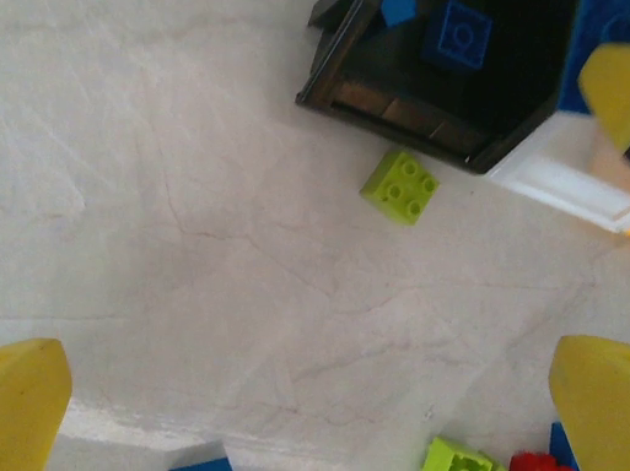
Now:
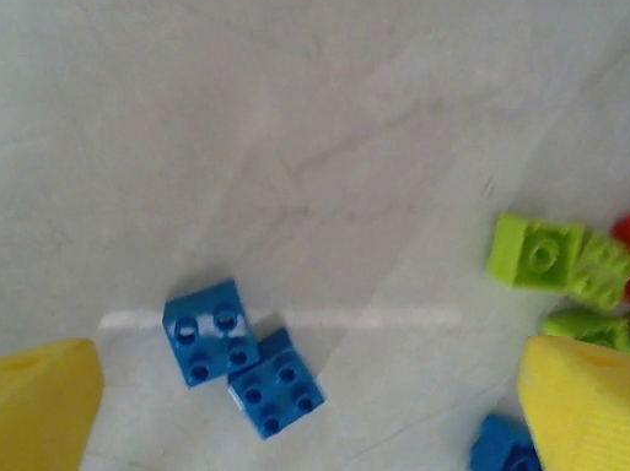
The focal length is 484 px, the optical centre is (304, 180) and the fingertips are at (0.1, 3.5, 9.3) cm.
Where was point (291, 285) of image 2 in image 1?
[270, 469]
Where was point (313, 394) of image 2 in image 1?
out of view
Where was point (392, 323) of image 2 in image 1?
out of view
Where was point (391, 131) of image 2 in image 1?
[370, 359]
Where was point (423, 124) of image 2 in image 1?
[393, 358]
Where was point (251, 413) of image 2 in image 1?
out of view
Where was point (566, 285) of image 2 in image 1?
out of view
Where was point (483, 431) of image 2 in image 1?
out of view
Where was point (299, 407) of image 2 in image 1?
out of view
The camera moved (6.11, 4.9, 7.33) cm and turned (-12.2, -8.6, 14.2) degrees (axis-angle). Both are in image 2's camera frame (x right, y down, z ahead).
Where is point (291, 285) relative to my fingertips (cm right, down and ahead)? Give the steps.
Same point in image 1: (270, 469)
Lens distortion: small
With the camera's turn undone = (270, 469) rotated by (12.2, 8.6, -14.2) degrees = (396, 337)
Parallax in x = 396 - 291 = 105 px
Pixels from centre = 396 - 304 = 92 px
Depth = (focal length · move right - pixels from centre · move ahead) / parallax = (484 · 6.11 - 92 · 7.33) / 105 = (2957.24 - 674.36) / 105 = 2282.88 / 105 = 21.7 cm
Right of the camera = (x - centre x) · depth / focal length = (291 - 304) · 21.7 / 484 = -0.6 cm
Down from the camera = (y - centre y) · depth / focal length = (285 - 180) · 21.7 / 484 = 4.7 cm
Offset = (right, down, depth) - fingertips = (-0.6, 4.7, 21.7) - (0.1, 3.5, 9.3) = (-0.7, 1.2, 12.4) cm
Is that point where the fingertips would close? no
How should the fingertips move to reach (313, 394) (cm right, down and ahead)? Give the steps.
Same point in image 1: out of view, so can't triangulate
Estimated depth ≈ 20.5 cm
Right of the camera = (x - centre x) · depth / focal length = (313 - 304) · 20.5 / 484 = 0.4 cm
Down from the camera = (y - centre y) · depth / focal length = (394 - 180) · 20.5 / 484 = 9.1 cm
Offset = (right, down, depth) - fingertips = (0.4, 9.1, 20.5) - (0.1, 3.5, 9.3) = (0.3, 5.6, 11.2) cm
Is that point where the fingertips would close? no
